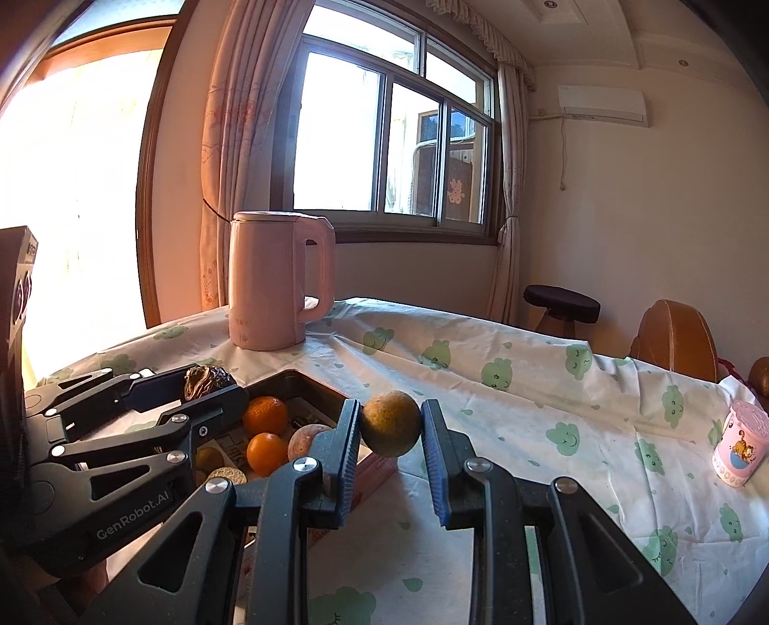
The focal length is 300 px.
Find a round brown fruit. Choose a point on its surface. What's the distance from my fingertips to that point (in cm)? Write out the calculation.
Where the fingertips would meet: pixel (390, 412), depth ≈ 12.9 cm
Round brown fruit: pixel (390, 417), depth ≈ 10.6 cm
Forward = object depth − fingertip depth = 10.6 − 12.9 = -2.3 cm
Right of the fingertips ≈ 0.0 cm
Down from the fingertips ≈ -0.5 cm
Distance = √(forward² + right² + down²) = √((-2.3)² + 0.0² + (-0.5)²) = 2.4 cm
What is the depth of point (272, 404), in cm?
26.0
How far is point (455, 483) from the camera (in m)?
0.071
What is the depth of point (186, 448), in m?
0.090
